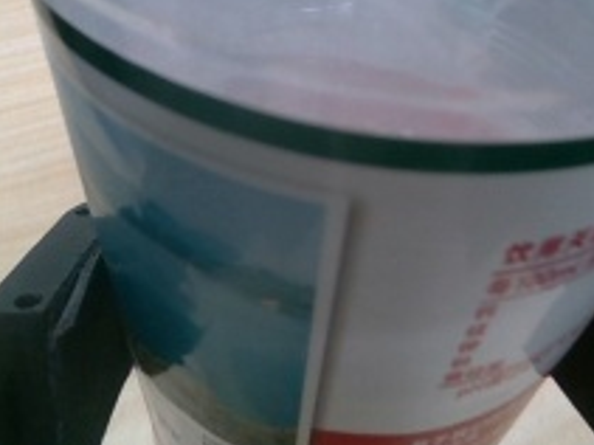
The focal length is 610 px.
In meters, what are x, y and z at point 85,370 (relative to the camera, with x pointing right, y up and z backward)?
(-0.026, -0.018, -0.074)

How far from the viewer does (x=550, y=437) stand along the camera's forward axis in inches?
6.16

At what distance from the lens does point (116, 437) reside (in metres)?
0.153

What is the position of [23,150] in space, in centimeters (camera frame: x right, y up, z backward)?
(-10.0, 2.6, -21.8)

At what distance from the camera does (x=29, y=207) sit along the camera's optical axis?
201 millimetres

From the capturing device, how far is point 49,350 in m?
0.066

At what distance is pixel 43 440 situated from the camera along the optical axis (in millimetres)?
68

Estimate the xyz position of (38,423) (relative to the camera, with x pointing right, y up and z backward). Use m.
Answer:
(-0.029, -0.022, -0.068)

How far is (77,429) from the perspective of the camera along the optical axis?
0.072 metres

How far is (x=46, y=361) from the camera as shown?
0.217 ft

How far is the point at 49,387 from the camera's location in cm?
6.7

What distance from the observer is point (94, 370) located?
0.250ft
